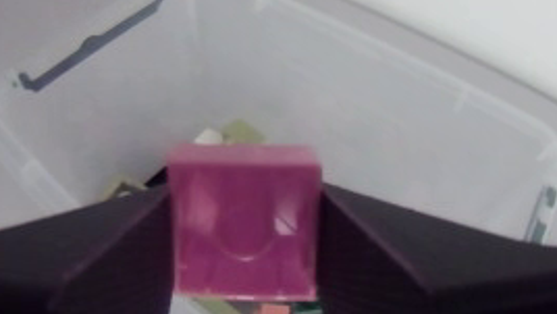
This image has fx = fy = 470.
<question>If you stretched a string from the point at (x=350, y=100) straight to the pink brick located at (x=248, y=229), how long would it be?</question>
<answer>approx. 8.2 inches</answer>
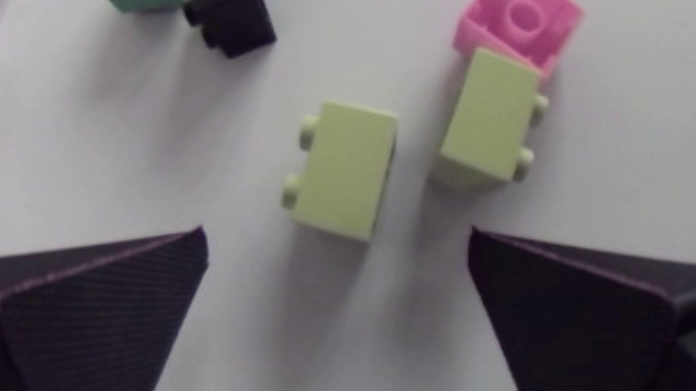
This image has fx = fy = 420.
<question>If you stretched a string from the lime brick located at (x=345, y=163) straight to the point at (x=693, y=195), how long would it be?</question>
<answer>approx. 5.2 inches</answer>
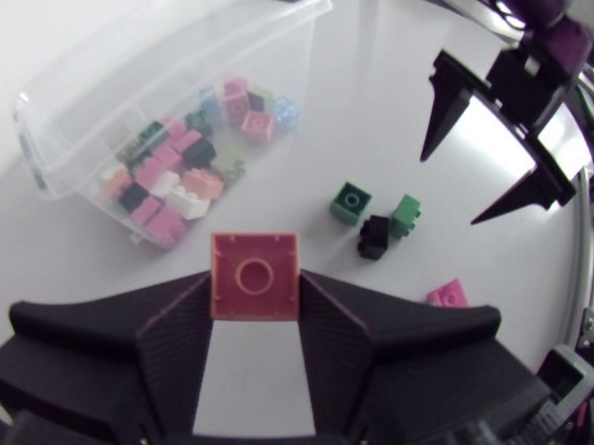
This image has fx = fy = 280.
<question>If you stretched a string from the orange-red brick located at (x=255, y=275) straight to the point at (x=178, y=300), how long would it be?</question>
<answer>approx. 1.5 inches</answer>
